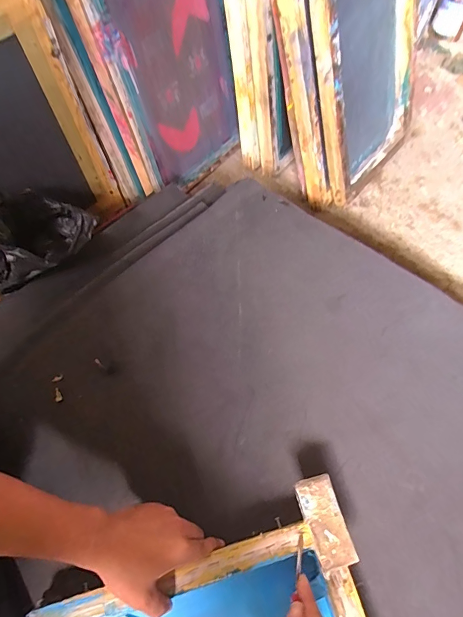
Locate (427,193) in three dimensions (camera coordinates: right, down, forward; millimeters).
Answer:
(500, -287, 974)

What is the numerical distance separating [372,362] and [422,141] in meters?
0.762

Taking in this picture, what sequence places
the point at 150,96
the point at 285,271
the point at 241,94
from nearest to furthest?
the point at 285,271, the point at 150,96, the point at 241,94

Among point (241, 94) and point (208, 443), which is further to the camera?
point (241, 94)

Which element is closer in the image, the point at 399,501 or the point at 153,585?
the point at 153,585

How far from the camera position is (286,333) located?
1.998 ft

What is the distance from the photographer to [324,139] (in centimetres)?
81.6

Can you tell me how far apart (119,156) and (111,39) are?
0.205m

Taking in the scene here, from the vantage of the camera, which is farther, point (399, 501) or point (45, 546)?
point (399, 501)

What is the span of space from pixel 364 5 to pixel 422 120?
43.4 centimetres

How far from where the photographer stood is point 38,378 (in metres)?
0.541

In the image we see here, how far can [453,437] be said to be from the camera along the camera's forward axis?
54.6cm

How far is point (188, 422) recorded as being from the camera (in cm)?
53.7

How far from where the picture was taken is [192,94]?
837 mm

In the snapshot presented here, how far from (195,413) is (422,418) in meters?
0.344

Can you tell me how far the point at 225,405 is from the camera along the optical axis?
54.9 cm

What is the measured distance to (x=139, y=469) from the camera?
507 mm

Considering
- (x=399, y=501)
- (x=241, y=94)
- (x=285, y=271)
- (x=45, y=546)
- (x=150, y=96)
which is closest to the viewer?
(x=45, y=546)

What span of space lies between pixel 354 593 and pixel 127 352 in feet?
1.416

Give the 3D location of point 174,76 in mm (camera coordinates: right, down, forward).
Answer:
(-115, -461, 791)

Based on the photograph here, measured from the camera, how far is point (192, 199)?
780 mm

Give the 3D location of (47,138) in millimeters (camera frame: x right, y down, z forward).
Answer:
(-305, -278, 647)

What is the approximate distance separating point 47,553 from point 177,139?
78.4 cm
